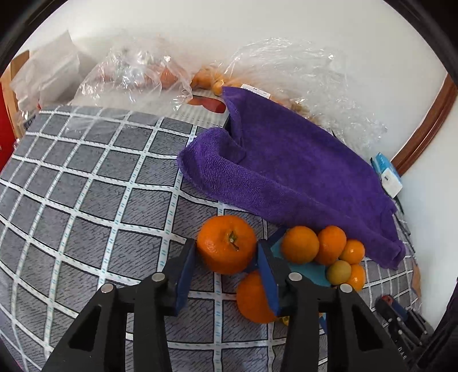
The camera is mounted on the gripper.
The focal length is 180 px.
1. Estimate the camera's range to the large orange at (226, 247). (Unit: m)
Roughly 0.105 meters.
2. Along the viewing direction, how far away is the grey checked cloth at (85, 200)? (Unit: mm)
Depth: 113 millimeters.
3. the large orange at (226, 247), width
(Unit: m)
Probably around 0.039 meters.
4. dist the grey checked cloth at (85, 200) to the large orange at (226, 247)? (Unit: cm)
About 12.2 centimeters apart.
